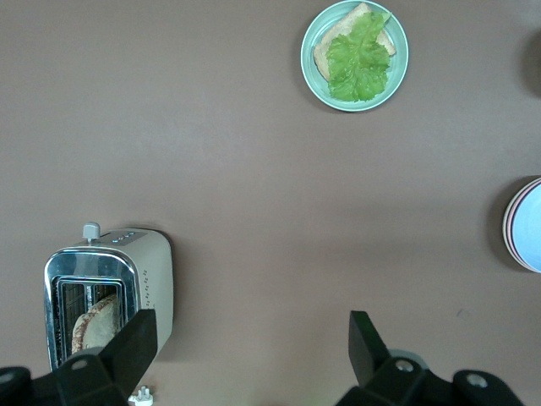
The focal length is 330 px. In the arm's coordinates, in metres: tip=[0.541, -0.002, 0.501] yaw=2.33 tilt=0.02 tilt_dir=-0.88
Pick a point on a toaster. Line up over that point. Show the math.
Toaster: at (122, 264)
Where the gripper would land: (274, 216)
Gap right in the image ≈ -0.234 m
Gap up in the image ≈ -0.052 m
Image right, in the arm's axes = (cos(yaw), sin(yaw)) = (cos(2.33), sin(2.33)) = (-0.688, 0.725)
Image up, in the arm's axes = (-sin(yaw), cos(yaw)) = (-0.725, -0.688)
Move = gap right × image right + gap up × image up = -0.234 × (-0.688, 0.725) + (-0.052) × (-0.725, -0.688) = (0.199, -0.134) m
New position = tip + move = (0.541, -0.002) + (0.199, -0.134) = (0.740, -0.136) m
Distance to move = √(0.199² + (-0.134)²) = 0.240 m
Lined up to begin with (within 0.02 m)? 0.240 ≥ 0.02, so no
